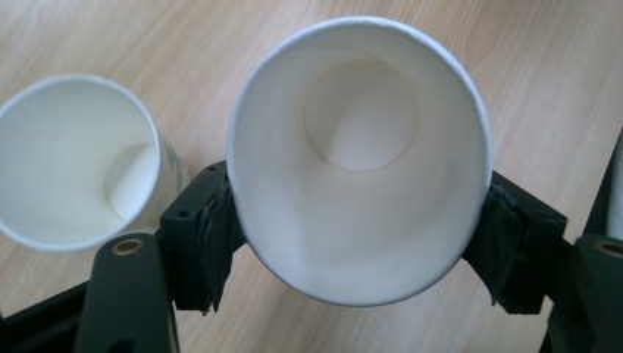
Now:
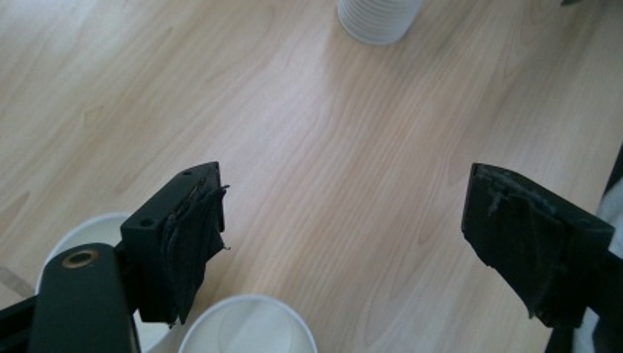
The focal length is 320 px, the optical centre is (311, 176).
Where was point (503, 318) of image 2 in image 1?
hidden
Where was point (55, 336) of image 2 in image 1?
on the gripper
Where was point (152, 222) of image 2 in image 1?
on the gripper
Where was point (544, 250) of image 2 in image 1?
on the gripper
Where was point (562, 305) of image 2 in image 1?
on the gripper
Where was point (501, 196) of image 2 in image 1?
on the gripper
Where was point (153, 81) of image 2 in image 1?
out of view
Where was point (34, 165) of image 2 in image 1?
out of view
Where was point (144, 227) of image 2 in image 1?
on the gripper
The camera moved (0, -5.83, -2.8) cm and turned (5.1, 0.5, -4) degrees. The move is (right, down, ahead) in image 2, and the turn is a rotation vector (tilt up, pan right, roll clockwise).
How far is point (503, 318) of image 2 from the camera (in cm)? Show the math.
In image 1: hidden, so can't triangulate
Depth by eye: about 25.3 cm
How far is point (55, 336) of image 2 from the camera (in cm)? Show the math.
In image 1: it moves with the camera, so can't triangulate
Depth by eye: about 4.8 cm
